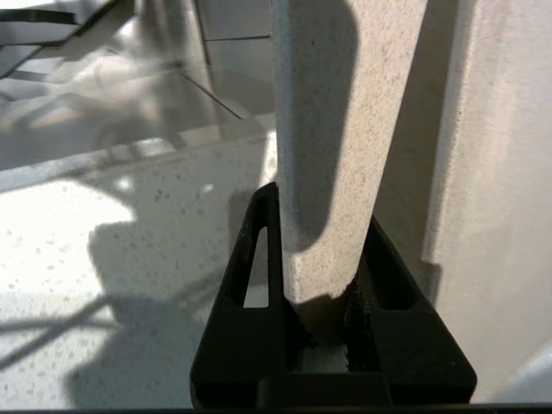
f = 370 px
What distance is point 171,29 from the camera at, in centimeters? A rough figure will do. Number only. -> 85
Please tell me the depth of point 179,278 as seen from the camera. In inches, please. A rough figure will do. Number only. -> 7
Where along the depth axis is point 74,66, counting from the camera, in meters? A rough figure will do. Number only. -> 0.82
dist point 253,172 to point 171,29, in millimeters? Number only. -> 829
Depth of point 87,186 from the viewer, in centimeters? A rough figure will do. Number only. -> 14
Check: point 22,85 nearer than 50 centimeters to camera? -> no
